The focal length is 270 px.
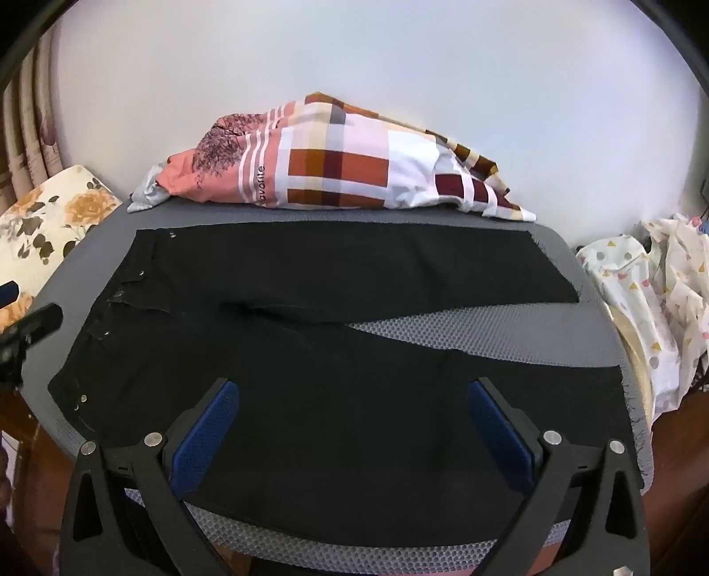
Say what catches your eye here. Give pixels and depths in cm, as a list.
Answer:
- grey mat [488,332]: 30.2 cm
- black pants [310,355]: 25.3 cm

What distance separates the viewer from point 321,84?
45.0 cm

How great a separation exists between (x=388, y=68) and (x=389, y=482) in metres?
0.67

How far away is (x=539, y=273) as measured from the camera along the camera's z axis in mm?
385

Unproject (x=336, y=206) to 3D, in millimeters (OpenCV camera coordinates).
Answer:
(-30, -167, 464)

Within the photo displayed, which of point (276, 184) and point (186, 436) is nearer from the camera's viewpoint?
point (186, 436)

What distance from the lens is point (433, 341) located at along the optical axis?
292 mm

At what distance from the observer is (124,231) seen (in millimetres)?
444

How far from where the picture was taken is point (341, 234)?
41.3cm

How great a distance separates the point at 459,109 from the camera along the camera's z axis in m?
0.46

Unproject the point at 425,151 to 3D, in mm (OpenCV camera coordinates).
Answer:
(136, -282, 448)

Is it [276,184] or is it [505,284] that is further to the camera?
[276,184]

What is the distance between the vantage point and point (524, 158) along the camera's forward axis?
1.647 ft

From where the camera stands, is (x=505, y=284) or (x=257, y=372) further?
(x=505, y=284)

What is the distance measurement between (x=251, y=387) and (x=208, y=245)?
259 mm

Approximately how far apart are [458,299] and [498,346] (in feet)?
0.27

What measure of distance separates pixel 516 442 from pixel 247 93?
71.6 centimetres

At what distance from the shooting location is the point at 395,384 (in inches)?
9.24
